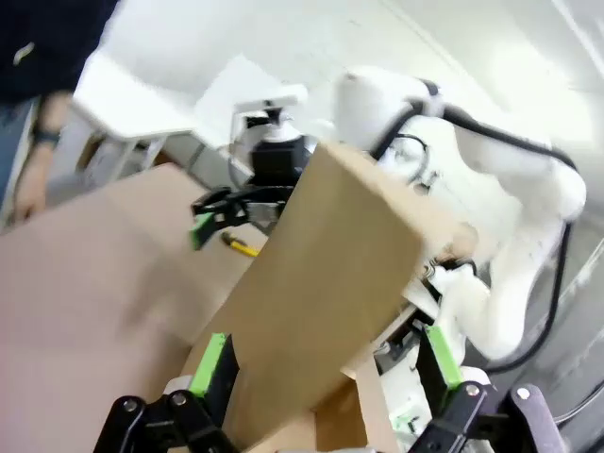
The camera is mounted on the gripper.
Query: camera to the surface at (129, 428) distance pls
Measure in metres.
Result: 0.08
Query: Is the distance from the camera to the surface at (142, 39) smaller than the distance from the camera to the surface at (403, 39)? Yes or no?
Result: yes
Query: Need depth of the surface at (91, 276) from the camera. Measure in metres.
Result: 0.33
